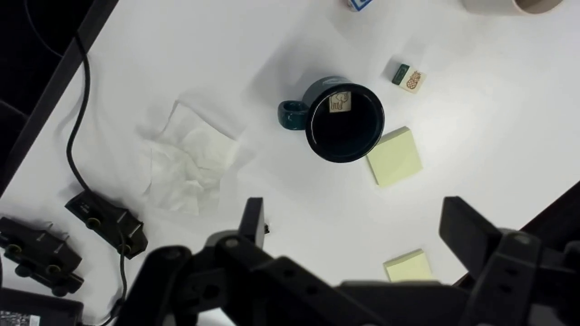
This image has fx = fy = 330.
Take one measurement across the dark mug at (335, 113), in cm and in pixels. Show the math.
Physical span ~ 9.5 cm
Edge pixels: (310, 146), (359, 85)
Span in pixels = sqrt((359 - 310)**2 + (146 - 85)**2) = 78 px
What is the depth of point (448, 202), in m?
0.153
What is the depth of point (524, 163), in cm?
58.4
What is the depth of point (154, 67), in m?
0.460
